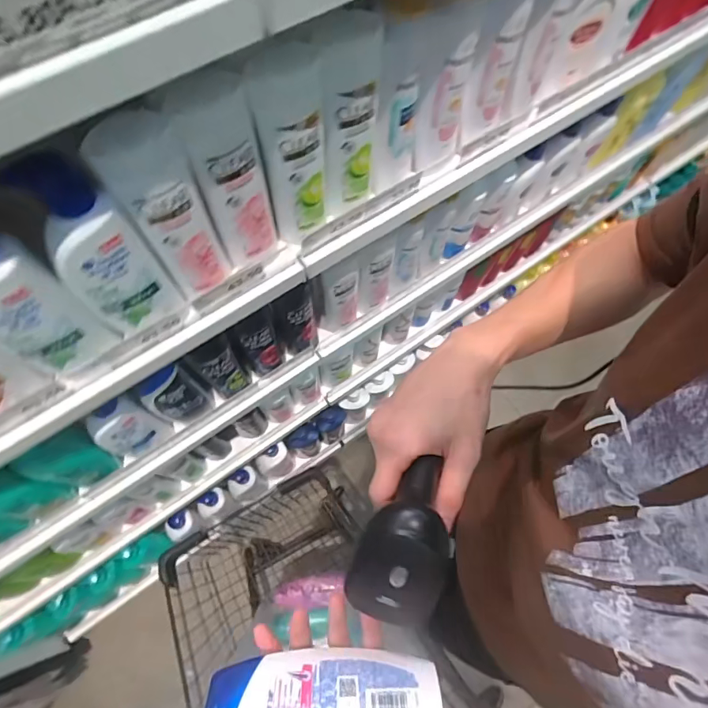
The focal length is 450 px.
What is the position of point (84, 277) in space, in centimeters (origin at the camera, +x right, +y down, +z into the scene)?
(-23.4, -6.6, 38.7)

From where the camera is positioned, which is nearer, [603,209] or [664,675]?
[664,675]

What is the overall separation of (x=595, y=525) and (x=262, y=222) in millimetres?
422

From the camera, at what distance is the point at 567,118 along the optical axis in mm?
650

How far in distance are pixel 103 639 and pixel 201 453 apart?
29.82 inches

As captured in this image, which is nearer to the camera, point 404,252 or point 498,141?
point 498,141

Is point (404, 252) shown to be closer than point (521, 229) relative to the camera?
Yes

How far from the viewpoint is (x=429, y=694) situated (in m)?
0.32

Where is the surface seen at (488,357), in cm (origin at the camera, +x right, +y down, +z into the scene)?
(10.6, 0.3, 34.9)

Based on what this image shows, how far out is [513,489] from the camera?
0.53 metres

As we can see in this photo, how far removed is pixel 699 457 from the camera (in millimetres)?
263

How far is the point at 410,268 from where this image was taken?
784 millimetres

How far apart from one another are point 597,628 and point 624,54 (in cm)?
74.1

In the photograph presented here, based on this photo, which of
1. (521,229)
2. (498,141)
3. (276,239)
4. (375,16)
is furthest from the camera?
(521,229)

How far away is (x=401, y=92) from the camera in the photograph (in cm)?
45.4

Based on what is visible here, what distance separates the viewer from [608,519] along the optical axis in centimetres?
35.3

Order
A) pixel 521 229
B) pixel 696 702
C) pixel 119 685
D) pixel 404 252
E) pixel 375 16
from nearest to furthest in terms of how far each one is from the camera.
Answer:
pixel 696 702, pixel 375 16, pixel 404 252, pixel 521 229, pixel 119 685

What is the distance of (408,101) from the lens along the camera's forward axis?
0.47 metres

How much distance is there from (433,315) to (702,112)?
77.9 centimetres

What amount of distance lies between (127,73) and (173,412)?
19.86 inches

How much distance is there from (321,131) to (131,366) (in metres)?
0.33

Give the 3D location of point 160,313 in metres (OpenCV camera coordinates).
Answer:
(-0.205, -0.043, 0.473)

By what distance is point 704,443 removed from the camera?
25.9 centimetres
